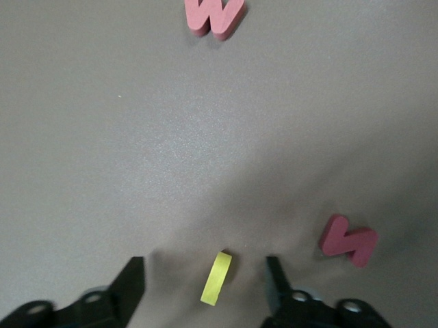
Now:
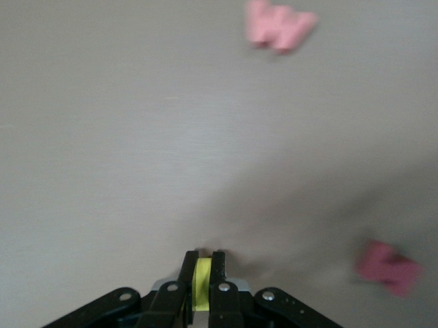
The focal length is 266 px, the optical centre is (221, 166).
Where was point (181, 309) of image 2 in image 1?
on the gripper
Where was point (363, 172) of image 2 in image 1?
[314, 147]
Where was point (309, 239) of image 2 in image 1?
[268, 219]
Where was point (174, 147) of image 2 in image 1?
[129, 142]
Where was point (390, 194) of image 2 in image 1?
[342, 166]
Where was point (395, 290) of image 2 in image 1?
[354, 260]
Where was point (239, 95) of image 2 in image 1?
[187, 84]
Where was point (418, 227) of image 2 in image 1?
[372, 196]
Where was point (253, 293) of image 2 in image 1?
on the gripper
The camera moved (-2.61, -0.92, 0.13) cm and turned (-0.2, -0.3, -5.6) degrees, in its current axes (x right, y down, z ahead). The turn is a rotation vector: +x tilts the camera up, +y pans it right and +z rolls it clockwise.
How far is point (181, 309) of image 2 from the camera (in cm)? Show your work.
Same point in image 1: it moves with the camera, so can't triangulate
Depth ~ 10.5 cm
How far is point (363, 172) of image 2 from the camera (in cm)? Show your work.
Same point in image 1: (314, 147)
Lens distortion: small
With the camera's turn undone = (314, 147) rotated by (0.2, 0.3, 5.6) degrees = (317, 155)
Shift in x = 317 - 363 = -46 px
Pixels from centre = 317 - 221 = 96 px
Depth = (focal length * move right - pixels from centre * move ahead) / shift = (266 * (-2.61) - 96 * 0.13) / (-46) = (-694.26 - 12.48) / (-46) = -706.74 / (-46) = 15.4 cm
